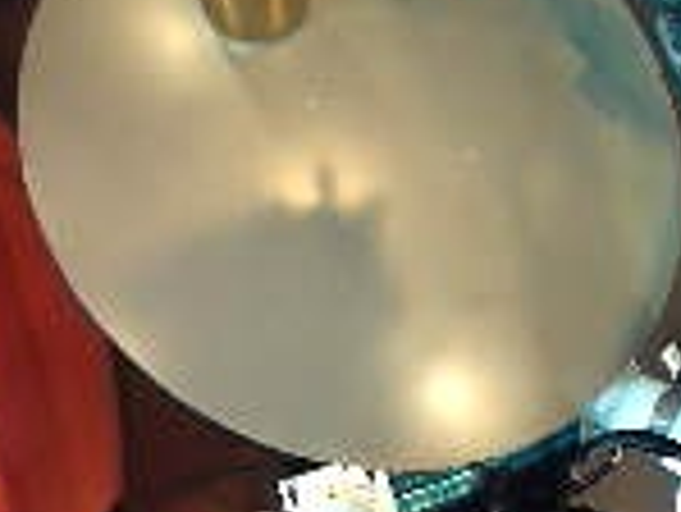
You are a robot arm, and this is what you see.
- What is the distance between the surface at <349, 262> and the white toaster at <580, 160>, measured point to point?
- I can't answer that: there isn't a white toaster in the photo.
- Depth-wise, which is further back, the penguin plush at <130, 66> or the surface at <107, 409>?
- The camera can't see the penguin plush from here.
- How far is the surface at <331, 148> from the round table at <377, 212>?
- Somewhere around 7.2 cm.
